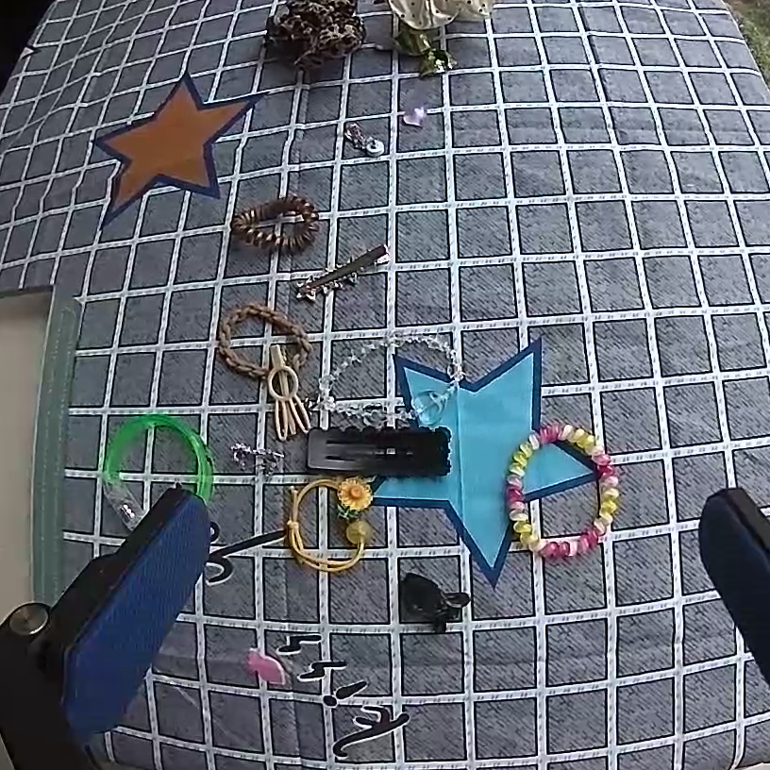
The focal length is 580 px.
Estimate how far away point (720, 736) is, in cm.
24.7
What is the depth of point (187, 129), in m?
0.420
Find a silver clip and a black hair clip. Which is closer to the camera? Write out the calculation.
Silver clip: at (343, 274), depth ≈ 35.8 cm
Black hair clip: at (378, 451), depth ≈ 31.8 cm
Comparison: 31.8 < 35.8
Closer: black hair clip
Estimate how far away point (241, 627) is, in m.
0.287
